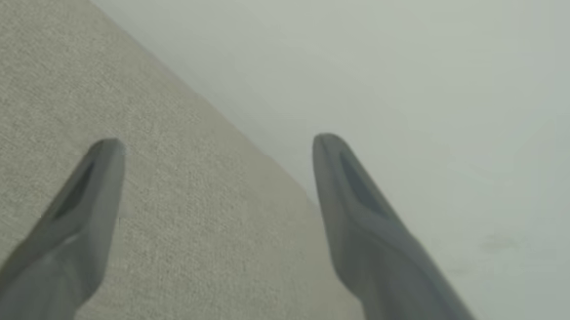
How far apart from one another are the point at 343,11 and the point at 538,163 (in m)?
0.45

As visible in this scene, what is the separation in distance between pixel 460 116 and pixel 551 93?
137mm

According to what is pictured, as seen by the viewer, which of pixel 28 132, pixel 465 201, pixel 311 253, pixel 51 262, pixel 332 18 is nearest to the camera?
pixel 51 262

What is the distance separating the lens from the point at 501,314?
3.589 feet

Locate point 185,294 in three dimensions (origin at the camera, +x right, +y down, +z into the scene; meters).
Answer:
(-0.057, 0.076, 0.277)

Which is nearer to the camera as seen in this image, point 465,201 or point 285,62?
point 285,62

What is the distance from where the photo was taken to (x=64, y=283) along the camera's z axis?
0.08 metres

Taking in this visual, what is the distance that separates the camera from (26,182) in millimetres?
225

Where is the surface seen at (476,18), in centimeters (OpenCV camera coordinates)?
(25.0, -18.7, 63.6)

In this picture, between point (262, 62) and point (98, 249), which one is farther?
point (262, 62)

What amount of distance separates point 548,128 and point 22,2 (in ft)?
2.46

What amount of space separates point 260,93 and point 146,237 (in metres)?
0.41

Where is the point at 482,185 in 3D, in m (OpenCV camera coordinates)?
(0.328, 0.042, 0.838)

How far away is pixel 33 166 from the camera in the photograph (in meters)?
0.23

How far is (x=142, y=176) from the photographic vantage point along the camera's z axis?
30.2cm

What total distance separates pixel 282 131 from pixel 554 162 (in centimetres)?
46.1

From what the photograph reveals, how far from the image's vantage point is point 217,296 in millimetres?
299

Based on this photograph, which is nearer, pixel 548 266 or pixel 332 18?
pixel 332 18

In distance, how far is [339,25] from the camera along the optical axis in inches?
24.19

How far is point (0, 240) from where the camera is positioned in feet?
0.65

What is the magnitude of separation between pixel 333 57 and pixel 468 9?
181 millimetres

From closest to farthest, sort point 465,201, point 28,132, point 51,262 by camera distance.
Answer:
1. point 51,262
2. point 28,132
3. point 465,201

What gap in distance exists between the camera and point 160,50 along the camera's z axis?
59.9 cm
